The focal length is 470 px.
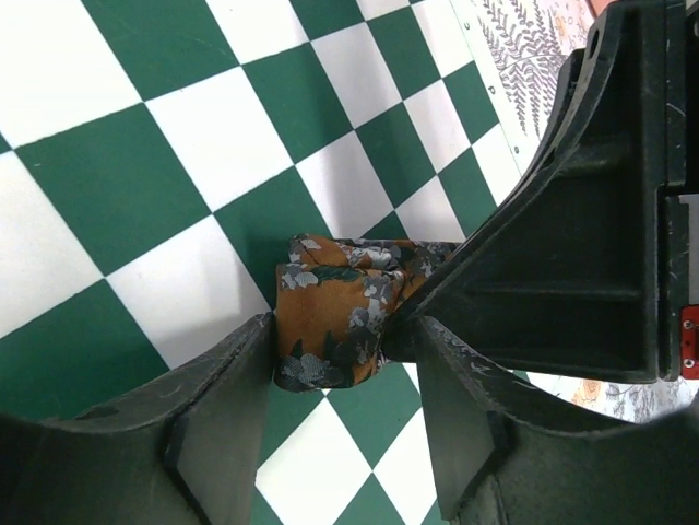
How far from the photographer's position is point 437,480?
10.8cm

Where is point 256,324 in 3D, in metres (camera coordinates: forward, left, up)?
(0.133, 0.026, -0.018)

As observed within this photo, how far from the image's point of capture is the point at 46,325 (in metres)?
0.113

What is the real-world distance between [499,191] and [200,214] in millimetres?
175

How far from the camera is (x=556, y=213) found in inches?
5.33

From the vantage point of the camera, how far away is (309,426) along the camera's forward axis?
0.525 feet

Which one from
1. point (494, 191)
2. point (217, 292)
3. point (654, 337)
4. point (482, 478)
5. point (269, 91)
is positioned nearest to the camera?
point (482, 478)

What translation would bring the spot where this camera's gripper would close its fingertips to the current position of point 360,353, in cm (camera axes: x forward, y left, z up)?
(-0.8, -0.6, -0.7)

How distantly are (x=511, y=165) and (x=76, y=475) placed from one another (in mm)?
267

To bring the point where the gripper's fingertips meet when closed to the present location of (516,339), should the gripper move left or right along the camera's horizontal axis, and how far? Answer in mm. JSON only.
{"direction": "right", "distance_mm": 53}

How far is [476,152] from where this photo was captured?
0.249 m

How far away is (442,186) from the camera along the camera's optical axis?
0.740ft

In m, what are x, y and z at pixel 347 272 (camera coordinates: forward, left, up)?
(0.140, 0.000, -0.003)

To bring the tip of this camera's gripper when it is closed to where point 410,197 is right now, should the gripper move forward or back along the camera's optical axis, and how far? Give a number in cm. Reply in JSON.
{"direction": "forward", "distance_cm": 5.9}

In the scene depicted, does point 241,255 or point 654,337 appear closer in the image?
point 654,337

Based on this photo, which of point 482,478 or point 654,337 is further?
point 654,337

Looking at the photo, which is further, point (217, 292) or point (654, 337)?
point (217, 292)

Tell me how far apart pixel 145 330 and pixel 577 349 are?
4.89 inches

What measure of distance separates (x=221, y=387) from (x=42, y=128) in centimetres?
8.4

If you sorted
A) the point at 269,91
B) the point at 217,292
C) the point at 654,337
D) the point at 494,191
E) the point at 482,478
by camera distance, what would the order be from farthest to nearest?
1. the point at 494,191
2. the point at 269,91
3. the point at 217,292
4. the point at 654,337
5. the point at 482,478

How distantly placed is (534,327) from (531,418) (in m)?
0.076

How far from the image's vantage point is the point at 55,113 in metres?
0.120

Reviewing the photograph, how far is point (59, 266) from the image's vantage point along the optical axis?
0.117m

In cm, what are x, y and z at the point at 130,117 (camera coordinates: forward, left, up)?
(13.3, 6.2, 4.1)

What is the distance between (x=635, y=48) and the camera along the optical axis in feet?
0.383

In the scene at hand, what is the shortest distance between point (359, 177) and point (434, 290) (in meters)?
0.064

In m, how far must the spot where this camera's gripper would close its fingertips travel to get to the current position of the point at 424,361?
0.032
